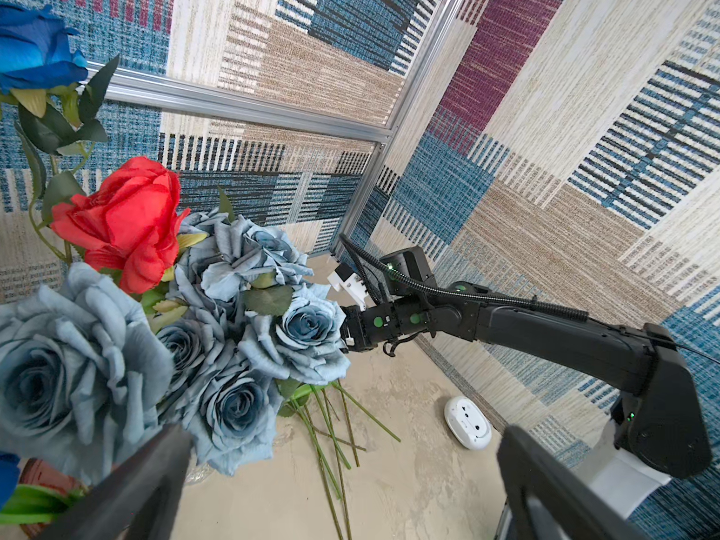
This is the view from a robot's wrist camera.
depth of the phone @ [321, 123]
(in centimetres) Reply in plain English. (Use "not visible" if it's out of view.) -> not visible
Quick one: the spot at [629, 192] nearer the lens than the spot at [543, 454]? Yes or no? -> No
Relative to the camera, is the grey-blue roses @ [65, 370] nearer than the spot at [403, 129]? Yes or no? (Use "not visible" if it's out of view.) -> Yes
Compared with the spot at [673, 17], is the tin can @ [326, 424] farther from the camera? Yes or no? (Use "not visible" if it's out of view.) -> not visible
